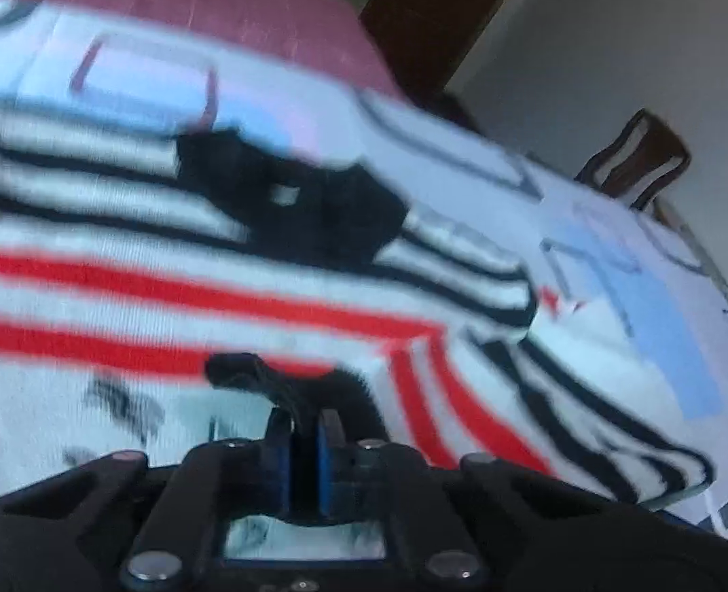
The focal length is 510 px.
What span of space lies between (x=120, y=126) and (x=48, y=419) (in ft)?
0.63

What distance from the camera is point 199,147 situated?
0.28 meters

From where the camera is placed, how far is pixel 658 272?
25.92 inches

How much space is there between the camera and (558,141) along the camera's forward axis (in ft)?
8.58

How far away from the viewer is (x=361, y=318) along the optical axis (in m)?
0.26

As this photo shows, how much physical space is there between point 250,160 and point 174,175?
52 mm

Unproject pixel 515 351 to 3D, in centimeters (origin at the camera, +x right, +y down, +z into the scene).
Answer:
(9.7, 3.5, 31.2)

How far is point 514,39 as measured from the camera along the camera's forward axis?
116.15 inches

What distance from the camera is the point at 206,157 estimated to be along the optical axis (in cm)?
27.6

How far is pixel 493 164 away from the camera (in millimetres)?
551

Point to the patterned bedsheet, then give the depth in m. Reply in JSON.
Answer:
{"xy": [658, 315], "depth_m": 0.546}

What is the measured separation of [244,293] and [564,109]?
2.85m

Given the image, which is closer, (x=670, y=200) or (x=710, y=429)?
(x=710, y=429)

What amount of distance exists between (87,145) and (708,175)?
7.808ft

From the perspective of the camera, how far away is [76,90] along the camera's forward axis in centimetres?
26.8

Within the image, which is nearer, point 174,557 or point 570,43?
point 174,557

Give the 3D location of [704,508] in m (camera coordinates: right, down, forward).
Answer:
(0.301, 0.179, 0.336)

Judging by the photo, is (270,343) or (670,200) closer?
(270,343)
